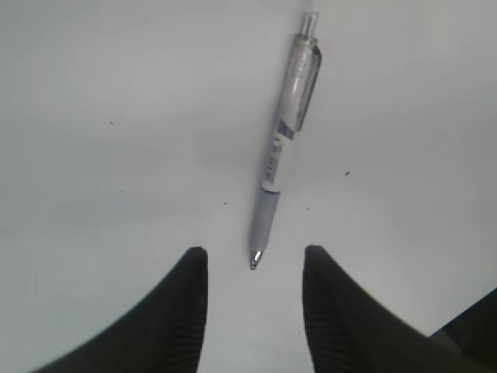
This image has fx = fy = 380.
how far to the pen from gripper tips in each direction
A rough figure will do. 2 centimetres to the right, 1 centimetre up, 9 centimetres forward
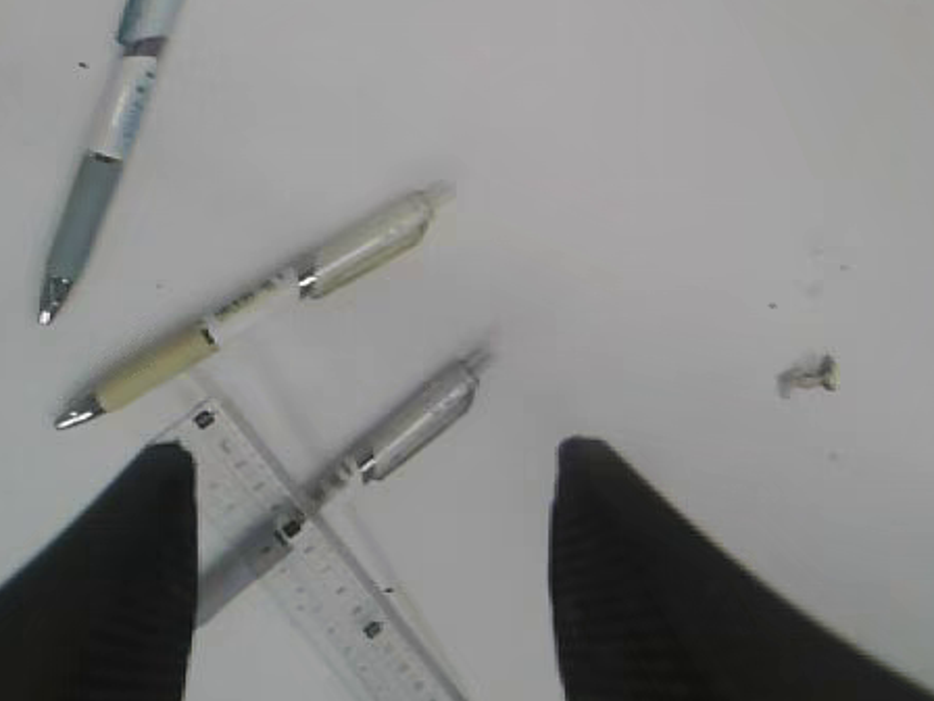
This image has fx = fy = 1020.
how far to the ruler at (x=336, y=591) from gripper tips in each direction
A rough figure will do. 1 centimetre to the left, 16 centimetres down, 18 centimetres forward
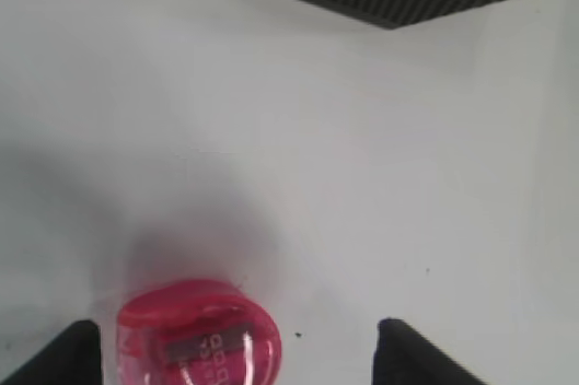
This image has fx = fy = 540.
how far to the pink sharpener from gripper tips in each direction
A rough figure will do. 1 centimetre to the left, 1 centimetre down, 1 centimetre forward
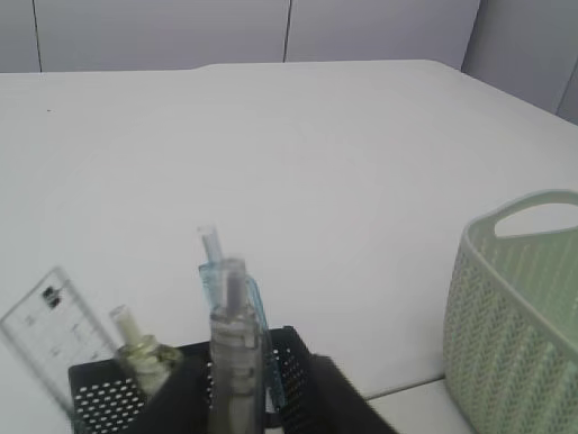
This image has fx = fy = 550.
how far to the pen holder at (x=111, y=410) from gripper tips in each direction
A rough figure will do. 4 centimetres to the left, 2 centimetres down, 3 centimetres forward
